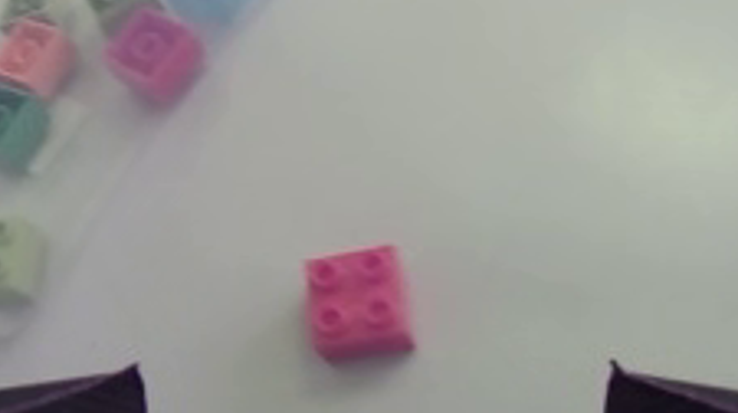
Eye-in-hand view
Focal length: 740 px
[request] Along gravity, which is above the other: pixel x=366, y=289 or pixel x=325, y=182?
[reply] pixel x=366, y=289
